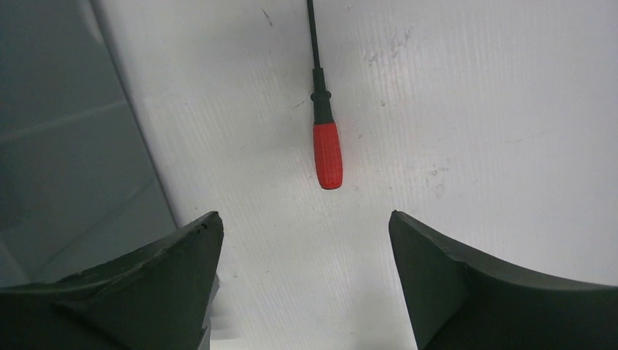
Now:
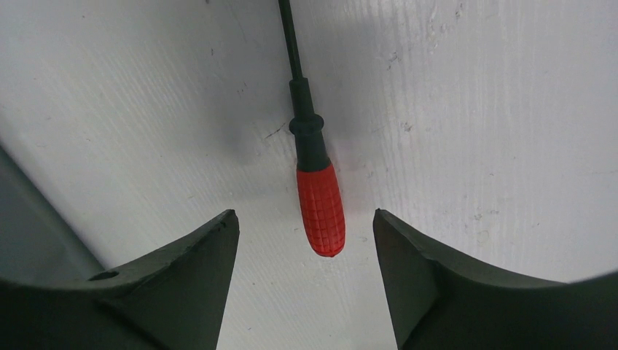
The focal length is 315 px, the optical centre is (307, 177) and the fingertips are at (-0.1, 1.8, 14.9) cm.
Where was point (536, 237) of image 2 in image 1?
[477, 191]
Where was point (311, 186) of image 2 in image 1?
[321, 134]
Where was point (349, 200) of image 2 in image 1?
[346, 154]
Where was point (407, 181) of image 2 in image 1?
[384, 142]
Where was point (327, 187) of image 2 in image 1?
[332, 136]
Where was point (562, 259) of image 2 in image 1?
[499, 212]
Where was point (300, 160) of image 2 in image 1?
[315, 117]
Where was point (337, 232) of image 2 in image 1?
[337, 170]
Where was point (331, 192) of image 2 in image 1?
[334, 139]
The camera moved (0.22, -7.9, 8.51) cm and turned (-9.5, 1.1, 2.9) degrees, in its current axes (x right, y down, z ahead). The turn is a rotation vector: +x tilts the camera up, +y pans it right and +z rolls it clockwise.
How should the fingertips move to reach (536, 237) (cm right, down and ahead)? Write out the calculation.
Same point in image 1: (477, 191)
Lens distortion: small
Without the rotation = (477, 191) rotated by (9.5, -1.1, -2.9) degrees = (470, 130)
Disparity in y = 130 - 237 = -107 px
Pixels from centre = 130 - 177 = -47 px
Depth = (focal length × move down - pixels from centre × move ahead) / disparity = (315 × (-7.9) - (-47) × 8.51) / (-107) = (-2488.5 - (-399.97)) / (-107) = -2088.53 / (-107) = 19.5 cm
Right of the camera ≈ 14.5 cm
Down from the camera ≈ 3.8 cm
From the fingertips = (right, down, depth) - fingertips = (14.5, 3.8, 19.5) - (-0.1, 1.8, 14.9) = (14.6, 2.0, 4.6) cm
Would the fingertips close on that exact spot? no
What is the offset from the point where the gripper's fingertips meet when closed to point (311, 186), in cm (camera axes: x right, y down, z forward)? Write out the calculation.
Same point in image 1: (321, 134)
Lens distortion: small
Without the rotation = (321, 134) rotated by (9.5, -1.1, -2.9) degrees = (312, 79)
Disparity in y = 79 - 186 = -107 px
Pixels from centre = 79 - 177 = -98 px
Depth = (focal length × move down - pixels from centre × move ahead) / disparity = (315 × (-7.9) - (-98) × 8.51) / (-107) = (-2488.5 - (-833.98)) / (-107) = -1654.52 / (-107) = 15.5 cm
Right of the camera = (x - centre x) × depth / focal length = (311 - 307) × 15.5 / 315 = 0.2 cm
Down from the camera = (y - centre y) × depth / focal length = (186 - 177) × 15.5 / 315 = 0.4 cm
From the fingertips = (right, down, depth) - fingertips = (0.2, 0.4, 15.5) - (-0.1, 1.8, 14.9) = (0.3, -1.4, 0.6) cm
Would the fingertips close on that exact spot? maybe
